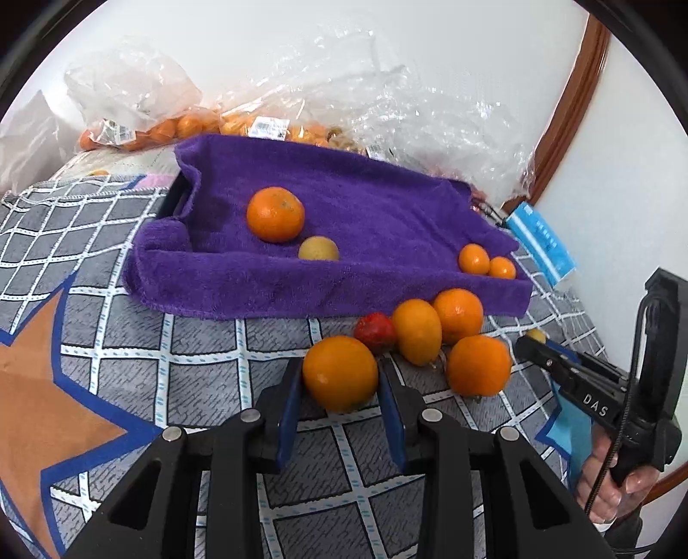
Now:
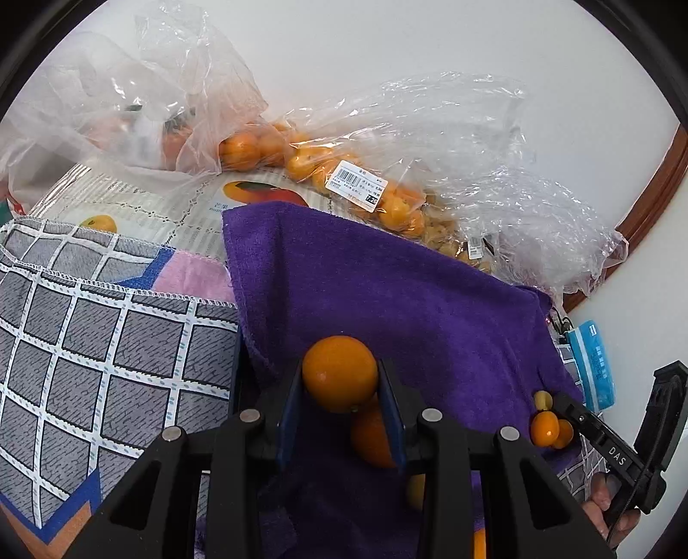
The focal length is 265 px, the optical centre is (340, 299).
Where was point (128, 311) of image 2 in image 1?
[117, 200]
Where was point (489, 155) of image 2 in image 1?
[374, 88]
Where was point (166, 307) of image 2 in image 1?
[141, 193]
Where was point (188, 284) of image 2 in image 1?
[155, 184]
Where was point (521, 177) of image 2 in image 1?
[404, 95]
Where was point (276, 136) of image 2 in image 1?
[212, 115]
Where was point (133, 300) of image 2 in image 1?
[121, 195]
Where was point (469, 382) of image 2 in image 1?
[369, 220]
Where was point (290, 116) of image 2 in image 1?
[220, 100]
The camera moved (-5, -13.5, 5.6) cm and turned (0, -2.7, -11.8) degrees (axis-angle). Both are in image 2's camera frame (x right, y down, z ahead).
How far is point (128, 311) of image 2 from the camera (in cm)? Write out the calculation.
Match in image 1: (117, 200)
Lens distortion: too large to triangulate
Depth by eye ≈ 11.5 cm
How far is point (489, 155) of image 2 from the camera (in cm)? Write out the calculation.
Match in image 1: (374, 88)
Lens distortion: too large to triangulate
Depth by eye ≈ 25.5 cm
